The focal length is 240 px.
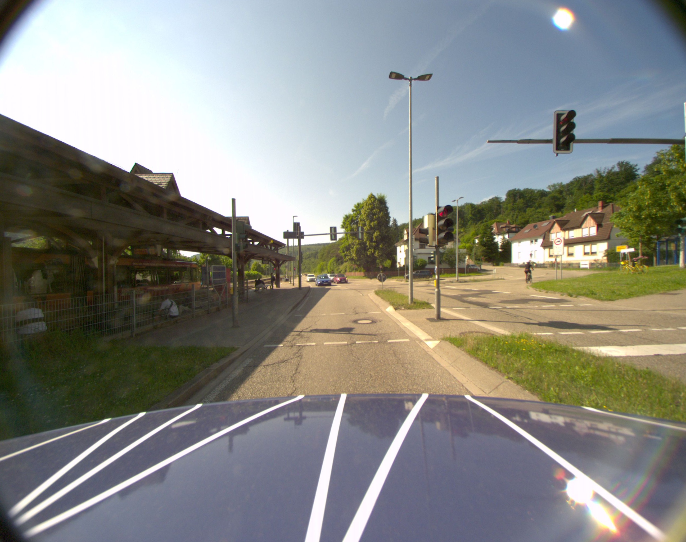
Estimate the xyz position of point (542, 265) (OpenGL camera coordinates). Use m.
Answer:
(40.34, 1.62, -48.97)

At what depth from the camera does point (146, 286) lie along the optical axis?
18371 mm

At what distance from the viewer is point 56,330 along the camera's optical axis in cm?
453

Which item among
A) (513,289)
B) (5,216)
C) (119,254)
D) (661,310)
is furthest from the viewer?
(513,289)

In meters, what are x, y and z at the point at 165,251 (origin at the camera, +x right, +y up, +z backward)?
(-8.65, 1.09, -11.67)

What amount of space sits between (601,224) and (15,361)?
62310 mm

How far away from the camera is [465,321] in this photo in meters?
7.95

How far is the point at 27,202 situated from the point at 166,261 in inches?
771

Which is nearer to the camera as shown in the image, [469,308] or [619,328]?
[619,328]

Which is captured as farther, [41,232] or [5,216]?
[41,232]

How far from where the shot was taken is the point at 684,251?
33.4 metres

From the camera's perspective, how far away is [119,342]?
6.07 metres

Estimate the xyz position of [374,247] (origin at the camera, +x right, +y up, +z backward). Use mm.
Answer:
(5671, 5068, -46048)

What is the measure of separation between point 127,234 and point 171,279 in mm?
17521

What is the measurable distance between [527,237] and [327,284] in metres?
52.4

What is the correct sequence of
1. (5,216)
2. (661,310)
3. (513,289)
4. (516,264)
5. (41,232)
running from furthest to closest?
(516,264)
(513,289)
(661,310)
(41,232)
(5,216)

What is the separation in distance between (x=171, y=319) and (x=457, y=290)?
19033 mm

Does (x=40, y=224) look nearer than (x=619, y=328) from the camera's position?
Yes

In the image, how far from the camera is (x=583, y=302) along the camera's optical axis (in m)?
10.6

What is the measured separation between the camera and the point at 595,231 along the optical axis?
135 feet

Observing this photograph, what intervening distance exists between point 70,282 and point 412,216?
18.2 meters

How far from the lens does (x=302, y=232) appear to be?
23.2 m

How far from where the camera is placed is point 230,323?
28.1ft
